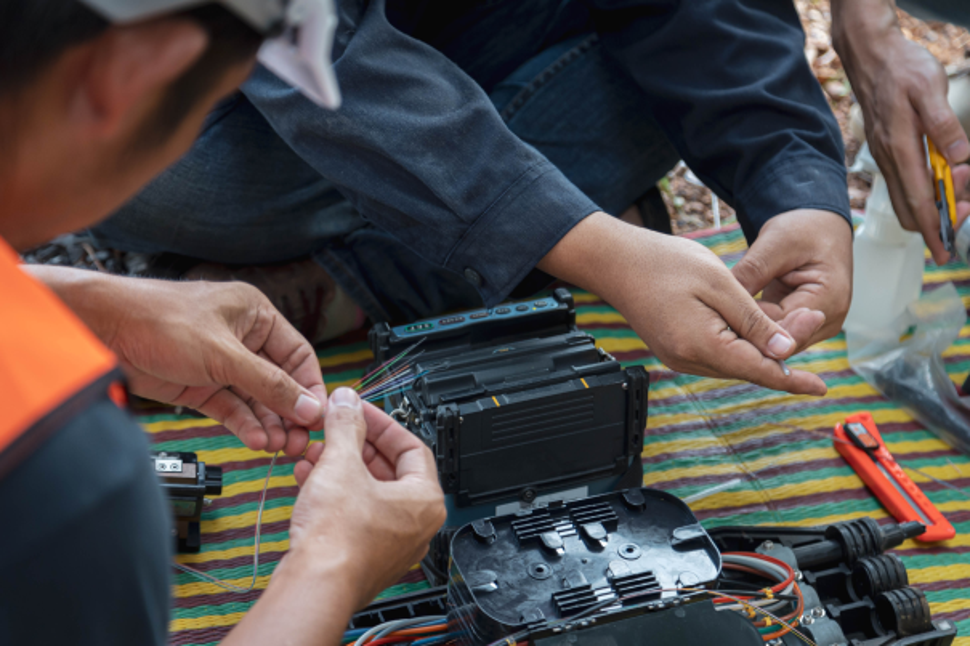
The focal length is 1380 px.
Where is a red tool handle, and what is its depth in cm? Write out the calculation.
Position in the image: (887, 486)
Edge pixels: (839, 423), (943, 539)
Span in the image = sqrt((943 - 839)^2 + (539 - 423)^2) = 156 px
Real span ≈ 12.6 cm
Distance from the camera = focal length * real span / span in the image = 1380 * 12.6 / 156 = 111.5 cm
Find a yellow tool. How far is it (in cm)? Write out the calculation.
Position in the image: (945, 197)
Edge pixels: (929, 138), (953, 254)
Span in the image = sqrt((953 - 929)^2 + (254 - 138)^2) = 118 px
Real span ≈ 9.4 cm
Distance from the camera = focal length * real span / span in the image = 1380 * 9.4 / 118 = 109.9 cm
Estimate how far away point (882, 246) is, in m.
1.239
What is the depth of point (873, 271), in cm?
125.1
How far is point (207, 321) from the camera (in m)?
0.926
